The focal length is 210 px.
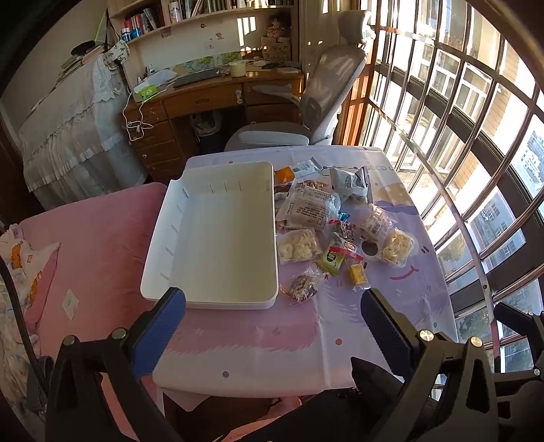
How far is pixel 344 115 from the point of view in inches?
35.19

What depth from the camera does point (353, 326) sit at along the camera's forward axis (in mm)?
344

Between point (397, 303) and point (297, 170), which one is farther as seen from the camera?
point (297, 170)

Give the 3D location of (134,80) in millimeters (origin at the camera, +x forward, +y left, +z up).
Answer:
(989, 1005, 1107)

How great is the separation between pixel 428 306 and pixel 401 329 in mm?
416

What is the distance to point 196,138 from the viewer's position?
155.9 cm

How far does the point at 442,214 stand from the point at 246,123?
1167mm

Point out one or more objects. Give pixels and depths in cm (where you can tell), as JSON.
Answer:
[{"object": "pale cracker pack", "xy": [298, 248], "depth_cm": 40.7}, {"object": "large clear pack", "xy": [308, 206]}, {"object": "white empty tray", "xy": [221, 299]}, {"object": "wooden desk", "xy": [211, 99], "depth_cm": 100.7}, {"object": "pink bed", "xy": [85, 238]}, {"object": "grey office chair", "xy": [306, 112], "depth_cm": 91.8}]

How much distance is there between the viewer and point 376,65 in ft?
2.02

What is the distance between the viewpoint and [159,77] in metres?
1.04

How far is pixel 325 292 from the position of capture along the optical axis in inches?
15.20

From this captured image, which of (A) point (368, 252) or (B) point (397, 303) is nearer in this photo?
(B) point (397, 303)

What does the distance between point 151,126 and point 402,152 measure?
1401mm

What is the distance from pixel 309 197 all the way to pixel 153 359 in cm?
41.0

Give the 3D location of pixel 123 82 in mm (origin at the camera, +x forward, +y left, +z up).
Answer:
(931, 1067, 1075)

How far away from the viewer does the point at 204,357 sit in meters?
0.33

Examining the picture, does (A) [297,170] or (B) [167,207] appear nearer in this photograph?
(B) [167,207]

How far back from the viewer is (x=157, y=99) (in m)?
0.93
